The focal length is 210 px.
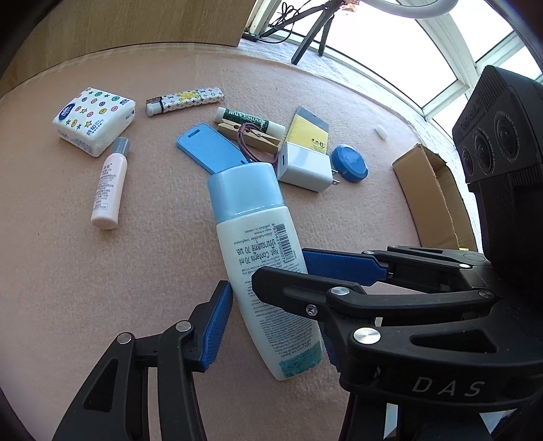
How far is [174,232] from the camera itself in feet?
0.43

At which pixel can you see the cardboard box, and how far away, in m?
(431, 200), 0.230 m

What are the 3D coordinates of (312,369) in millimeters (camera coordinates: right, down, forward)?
(31, 107, 136)

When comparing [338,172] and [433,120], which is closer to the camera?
[338,172]

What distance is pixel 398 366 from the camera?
0.109 feet

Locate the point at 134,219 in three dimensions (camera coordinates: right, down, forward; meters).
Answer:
(-0.096, -0.009, 0.121)

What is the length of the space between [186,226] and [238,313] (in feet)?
0.23

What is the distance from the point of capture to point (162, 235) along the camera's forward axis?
127 mm

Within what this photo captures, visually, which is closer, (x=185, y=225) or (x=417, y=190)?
(x=185, y=225)

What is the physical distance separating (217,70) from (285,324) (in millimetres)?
293

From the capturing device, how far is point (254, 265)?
11.0 centimetres

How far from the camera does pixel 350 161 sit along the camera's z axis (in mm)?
217

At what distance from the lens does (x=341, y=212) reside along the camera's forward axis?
201mm

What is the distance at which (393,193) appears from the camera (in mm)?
263

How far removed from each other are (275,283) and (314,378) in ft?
0.34

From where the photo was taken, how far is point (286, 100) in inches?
9.21

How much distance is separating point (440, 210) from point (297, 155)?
0.22m

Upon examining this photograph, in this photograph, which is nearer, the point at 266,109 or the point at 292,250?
the point at 292,250
